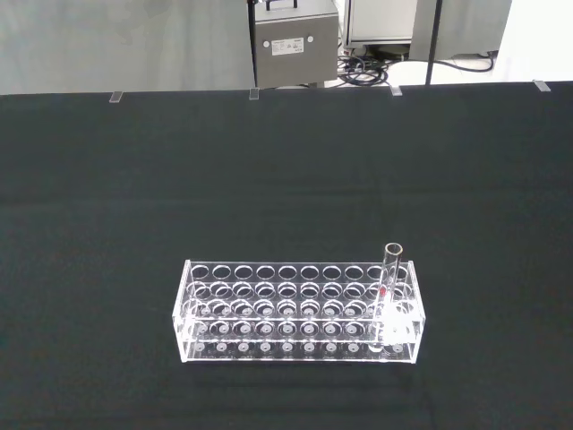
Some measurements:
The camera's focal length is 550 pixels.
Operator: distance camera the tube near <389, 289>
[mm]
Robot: 533 mm
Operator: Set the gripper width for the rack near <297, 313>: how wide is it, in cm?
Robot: 10.4 cm
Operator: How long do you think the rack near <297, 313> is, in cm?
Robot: 24.9 cm
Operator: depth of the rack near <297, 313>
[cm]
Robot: 56.9 cm
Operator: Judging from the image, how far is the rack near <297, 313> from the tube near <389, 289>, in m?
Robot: 0.101 m
